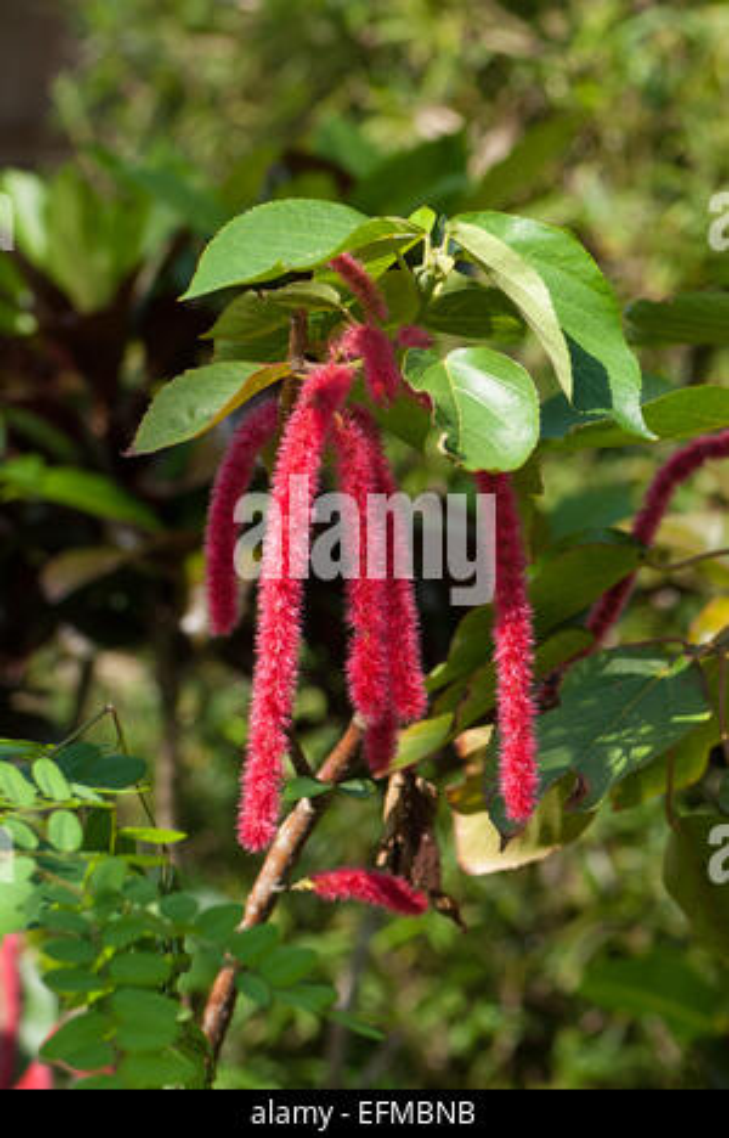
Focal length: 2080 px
For this image, determine the depth of the thin twig at (275, 881).
(1) 3.25 m
(2) 0.87 m
(3) 1.35 m
(4) 2.10 m

(3) 1.35 m

What's the length of the vector from the thin twig at (275, 881) to the fuzzy red flower tassel at (283, 599)?
(1) 0.51 m
(2) 0.29 m

(2) 0.29 m

Compute the depth of the spot at (504, 414) in camera coordinates.
(1) 0.55 m
(2) 0.26 m
(3) 1.15 m

(3) 1.15 m

Work out how far the fuzzy red flower tassel at (283, 599) is from the camera's viewpoint.
(1) 0.70 m
(2) 1.13 m
(3) 0.43 m
(4) 1.83 m

(2) 1.13 m

Looking at this photo, what's the depth of the spot at (370, 621)?
(1) 0.60 m
(2) 1.16 m

(2) 1.16 m

Give the 3D distance separating the spot at (564, 293) and the spot at (504, 414).
(1) 0.14 m
(2) 0.10 m
(3) 0.21 m

(2) 0.10 m

Is the spot at (489, 317) more than 0.6 m from where the picture was taken?
(1) Yes
(2) No

(1) Yes

